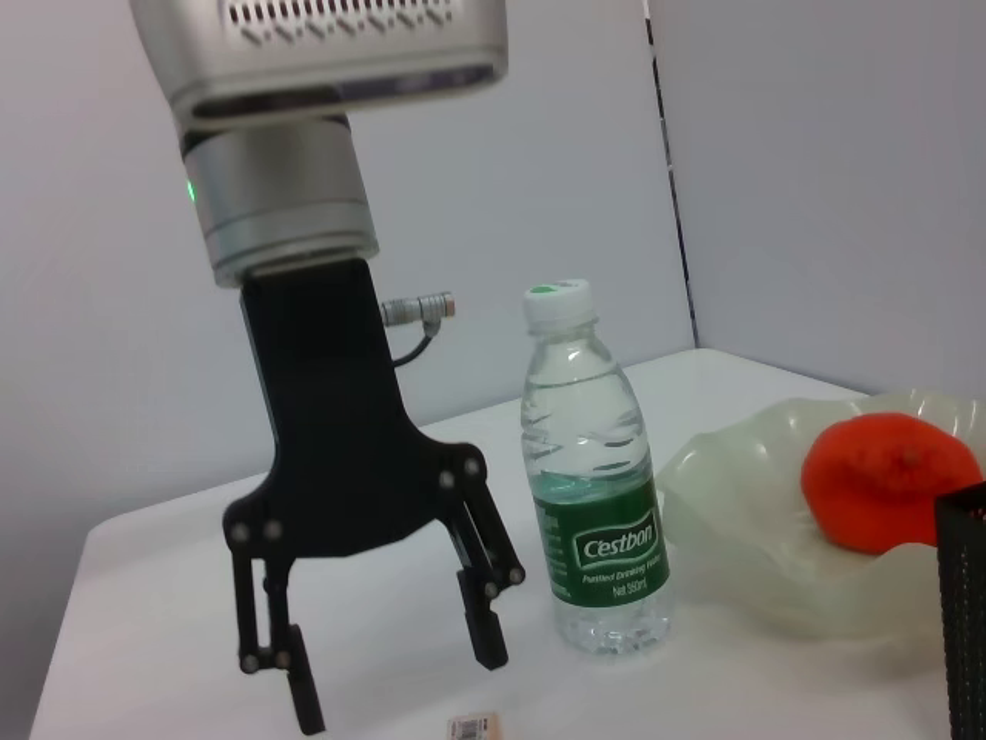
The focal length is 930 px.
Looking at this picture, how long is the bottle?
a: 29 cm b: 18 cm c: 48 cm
b
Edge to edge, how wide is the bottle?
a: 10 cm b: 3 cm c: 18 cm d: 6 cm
d
